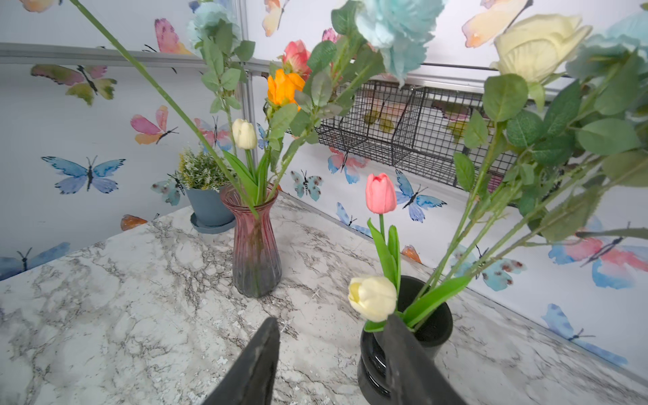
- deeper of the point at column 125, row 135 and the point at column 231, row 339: The point at column 125, row 135
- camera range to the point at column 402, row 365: 2.9 in
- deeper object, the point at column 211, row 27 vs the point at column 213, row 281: The point at column 213, row 281
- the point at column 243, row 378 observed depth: 2.5 in
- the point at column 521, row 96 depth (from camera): 8.9 in
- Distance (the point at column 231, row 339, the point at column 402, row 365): 16.9 in
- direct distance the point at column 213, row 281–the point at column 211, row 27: 18.5 in
